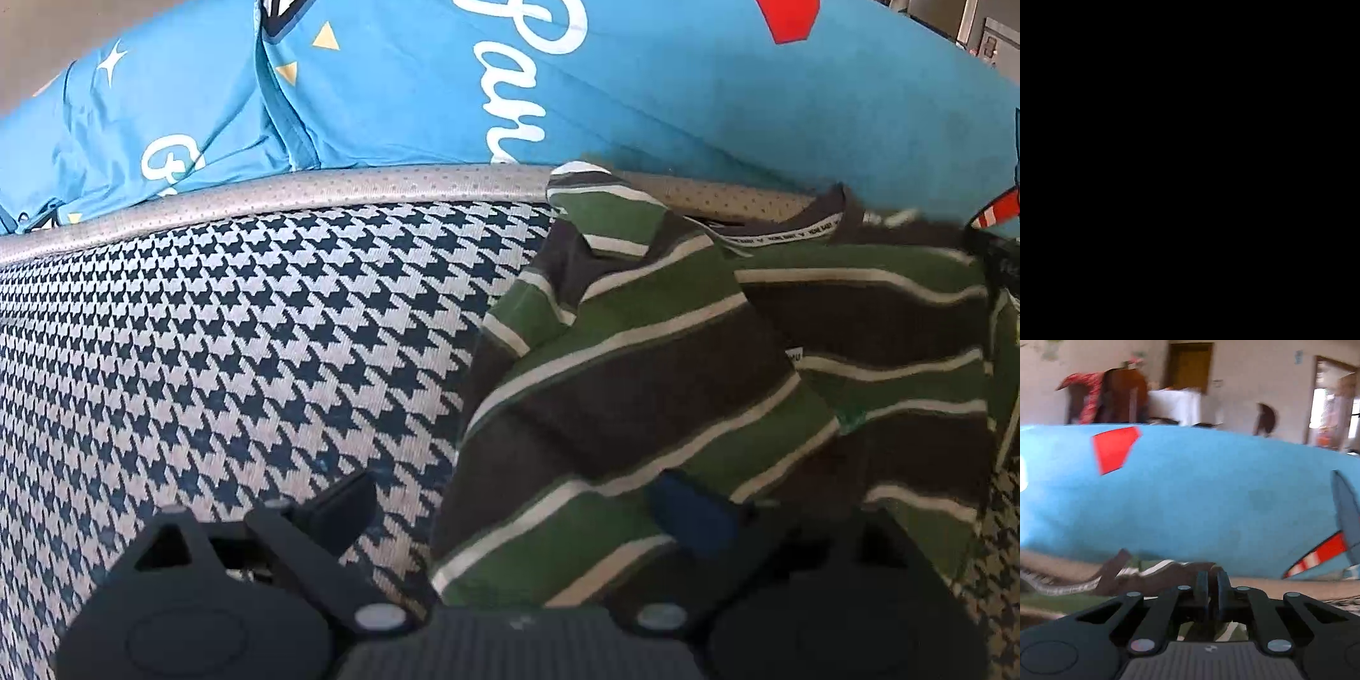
1. For this image, is the spot at pixel (1130, 428) less than 10 centimetres away from the camera? Return a boolean.
false
2. Distance of the spot at pixel (1086, 489) from camera < 60 centimetres? Return a boolean.
true
3. Estimate how far from the lens the spot at pixel (1211, 448) is. No need to be exact. Say it as you would aloud.
twenty-five centimetres
